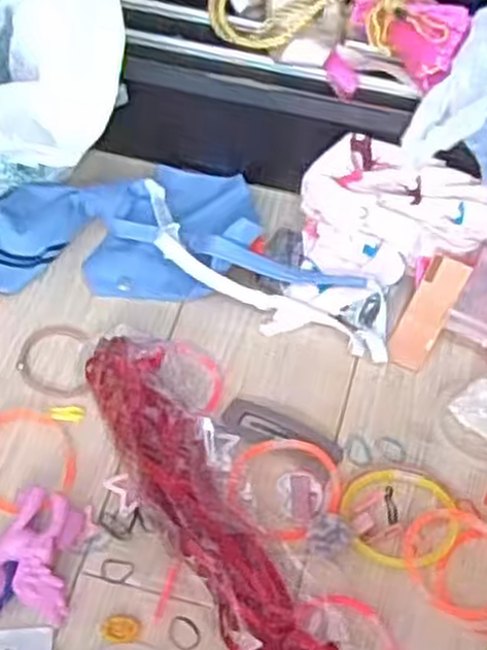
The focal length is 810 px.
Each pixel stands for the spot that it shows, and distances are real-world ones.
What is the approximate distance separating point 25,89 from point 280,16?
0.212 m

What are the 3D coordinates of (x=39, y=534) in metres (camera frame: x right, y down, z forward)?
(-0.120, 0.123, 0.459)

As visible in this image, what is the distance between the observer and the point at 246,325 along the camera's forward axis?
0.579 metres

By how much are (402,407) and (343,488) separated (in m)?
0.075

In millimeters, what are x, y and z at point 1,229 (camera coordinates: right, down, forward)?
(-177, -66, 616)

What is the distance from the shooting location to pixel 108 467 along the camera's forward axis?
50.7 cm

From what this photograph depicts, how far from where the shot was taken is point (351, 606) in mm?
449

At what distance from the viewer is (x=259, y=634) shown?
0.413 m

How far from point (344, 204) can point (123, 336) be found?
182mm

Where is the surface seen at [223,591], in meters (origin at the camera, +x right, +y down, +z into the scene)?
(-0.011, 0.146, 0.423)

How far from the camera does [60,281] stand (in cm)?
59.9

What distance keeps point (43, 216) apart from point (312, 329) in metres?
0.217

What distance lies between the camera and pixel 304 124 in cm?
61.0

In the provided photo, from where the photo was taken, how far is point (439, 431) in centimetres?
53.1

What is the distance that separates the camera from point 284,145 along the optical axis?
632 mm

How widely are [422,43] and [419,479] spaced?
0.282 m

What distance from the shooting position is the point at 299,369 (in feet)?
1.841

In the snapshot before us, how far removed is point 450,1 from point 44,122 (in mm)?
288
